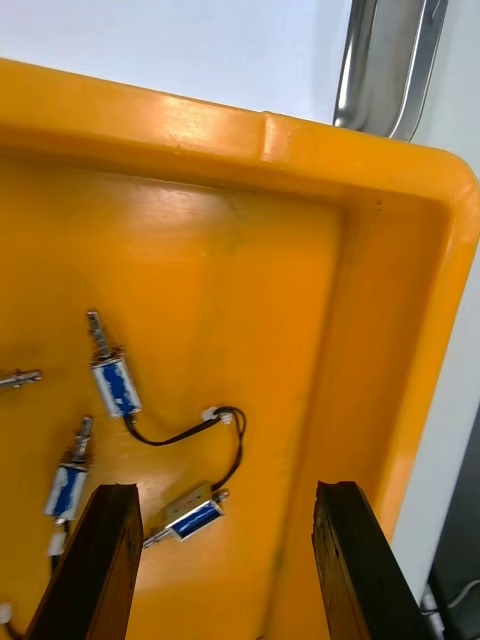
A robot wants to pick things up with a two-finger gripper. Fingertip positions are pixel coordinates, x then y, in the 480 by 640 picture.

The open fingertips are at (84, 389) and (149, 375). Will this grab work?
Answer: Yes

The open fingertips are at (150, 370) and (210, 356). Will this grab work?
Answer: No

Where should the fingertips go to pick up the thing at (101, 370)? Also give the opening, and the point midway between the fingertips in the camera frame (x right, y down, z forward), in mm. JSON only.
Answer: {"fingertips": [[78, 391], [153, 366]], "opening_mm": 37, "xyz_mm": [-56, 34, 193]}

